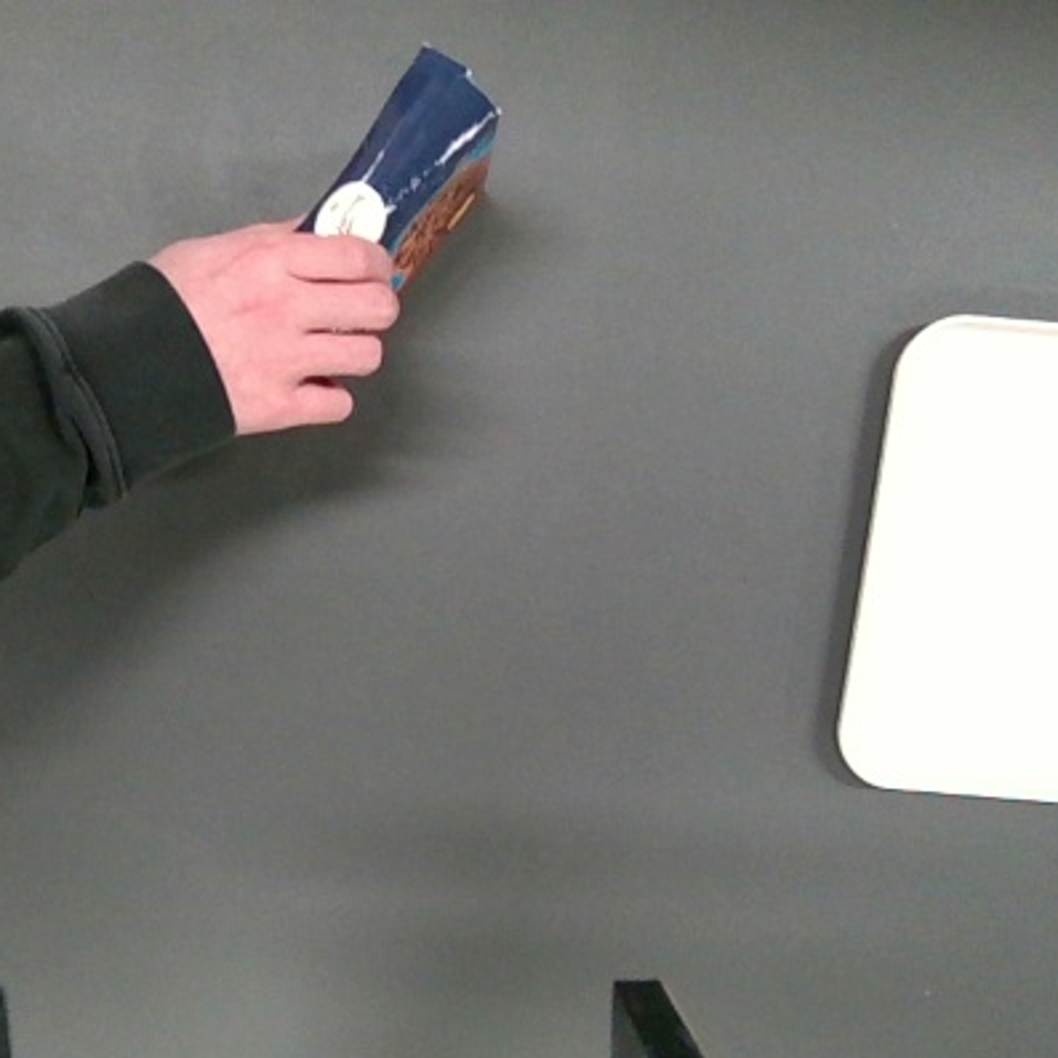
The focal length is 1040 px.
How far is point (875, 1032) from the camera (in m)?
0.62
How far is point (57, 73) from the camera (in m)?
0.45
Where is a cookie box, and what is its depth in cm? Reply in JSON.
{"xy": [422, 166], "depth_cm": 39.2}
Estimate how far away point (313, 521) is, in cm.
52.6
